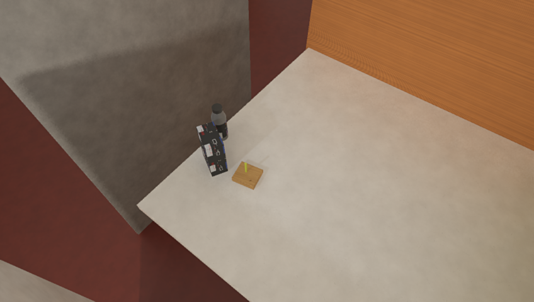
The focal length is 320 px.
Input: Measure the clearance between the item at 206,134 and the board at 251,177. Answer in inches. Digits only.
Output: 1.0
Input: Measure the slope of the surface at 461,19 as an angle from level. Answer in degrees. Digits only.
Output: 90
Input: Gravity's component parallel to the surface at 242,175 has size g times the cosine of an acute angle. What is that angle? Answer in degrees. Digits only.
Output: 89
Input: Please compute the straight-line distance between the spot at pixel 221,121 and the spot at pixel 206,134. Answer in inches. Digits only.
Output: 3.9
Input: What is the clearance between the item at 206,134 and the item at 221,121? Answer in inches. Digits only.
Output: 1.3
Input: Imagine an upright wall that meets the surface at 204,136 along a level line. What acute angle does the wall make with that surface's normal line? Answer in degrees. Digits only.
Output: 1
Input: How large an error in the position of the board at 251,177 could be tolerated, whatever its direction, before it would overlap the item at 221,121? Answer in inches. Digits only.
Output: 4.2
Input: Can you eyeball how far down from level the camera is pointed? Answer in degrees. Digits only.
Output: 55
